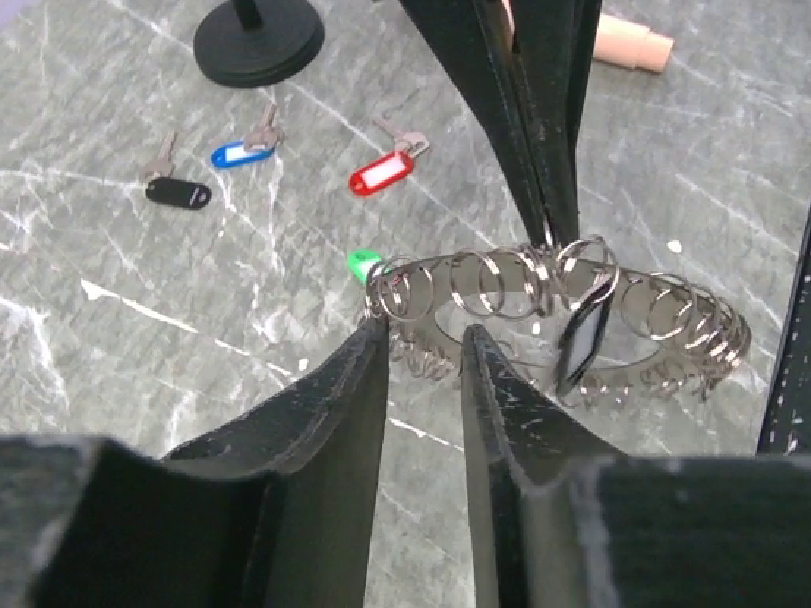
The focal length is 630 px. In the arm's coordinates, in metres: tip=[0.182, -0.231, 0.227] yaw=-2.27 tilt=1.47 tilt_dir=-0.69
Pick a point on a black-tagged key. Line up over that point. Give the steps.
Black-tagged key: pixel (170, 191)
Spot straight below the gripper: (477, 520)
Offset right in the picture ≈ -0.221 m
Offset up in the picture ≈ 0.224 m
Picture right, in the arm's axes = (cos(yaw), sin(yaw)) = (cos(-2.27), sin(-2.27)) = (-0.644, -0.765)
Picture up, in the arm's axes = (-sin(yaw), cos(yaw)) = (0.765, -0.644)
Move = offset right · picture right + offset up · picture up = -0.221 · (-0.644, -0.765) + 0.224 · (0.765, -0.644) = (0.314, 0.025) m
Target = tip + move = (0.182, -0.231) + (0.314, 0.025) = (0.496, -0.206) m
Distance to move = √(0.314² + 0.025²) = 0.315 m
Lined up to begin with (within 0.02 m)? 0.315 ≥ 0.02, so no
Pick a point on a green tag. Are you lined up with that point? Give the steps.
Green tag: pixel (363, 257)
Spot straight below the gripper: (477, 520)
Offset right in the picture ≈ -0.073 m
Offset up in the picture ≈ 0.161 m
Picture right, in the arm's axes = (cos(yaw), sin(yaw)) = (cos(-2.27), sin(-2.27)) = (-0.644, -0.765)
Picture up, in the arm's axes = (-sin(yaw), cos(yaw)) = (0.765, -0.644)
Move = offset right · picture right + offset up · picture up = -0.073 · (-0.644, -0.765) + 0.161 · (0.765, -0.644) = (0.170, -0.048) m
Target = tip + move = (0.182, -0.231) + (0.170, -0.048) = (0.352, -0.279) m
Distance to move = √(0.170² + (-0.048)²) = 0.177 m
Lined up (within 0.02 m)? 0.177 ≥ 0.02, so no
